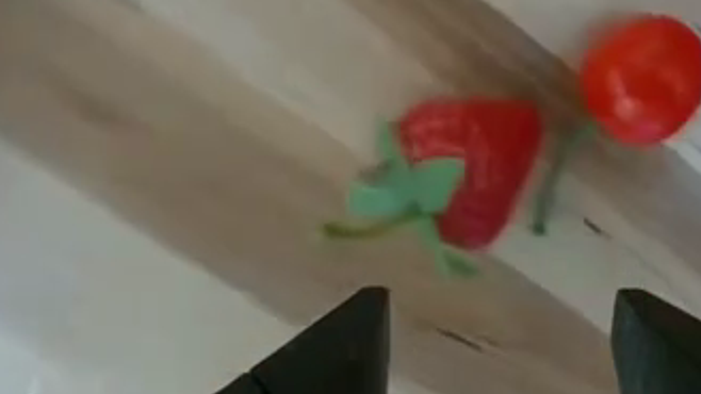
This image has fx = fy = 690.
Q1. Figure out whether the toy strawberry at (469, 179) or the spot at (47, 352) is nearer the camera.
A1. Closer: the toy strawberry at (469, 179)

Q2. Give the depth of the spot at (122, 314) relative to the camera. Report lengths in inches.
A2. Roughly 6.8 inches from the viewpoint.

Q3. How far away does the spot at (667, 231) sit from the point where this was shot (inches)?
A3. That's 6.0 inches.

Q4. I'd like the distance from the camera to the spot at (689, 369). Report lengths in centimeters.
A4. Approximately 7.5 centimeters.

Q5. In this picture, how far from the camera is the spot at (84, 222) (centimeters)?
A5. I'd say 16.7 centimeters.

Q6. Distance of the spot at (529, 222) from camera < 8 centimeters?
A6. no

